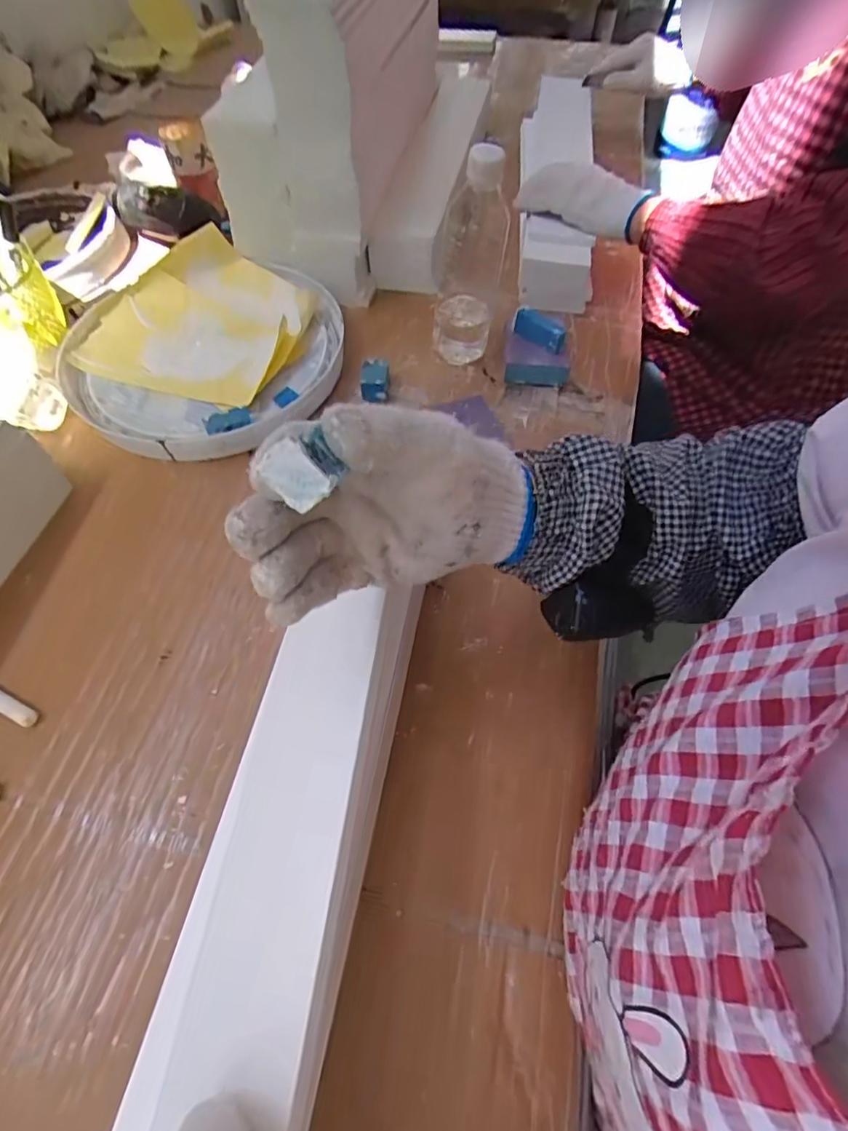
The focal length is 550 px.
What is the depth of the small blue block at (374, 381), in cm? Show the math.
Opposite edges: (375, 358), (375, 403)
Actual size ≈ 4.9 cm
Size in the image = 403 − 358 = 45 px
Distance = focal length × actual size / size in the image = 550 × 4.9 / 45 = 59.9 cm
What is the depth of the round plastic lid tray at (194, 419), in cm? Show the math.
Opposite edges: (58, 387), (344, 333)
Actual size ≈ 32.7 cm
Size in the image = √((344 − 58)² + (387 − 333)²) = 291 px
Distance = focal length × actual size / size in the image = 550 × 32.7 / 291 = 61.8 cm
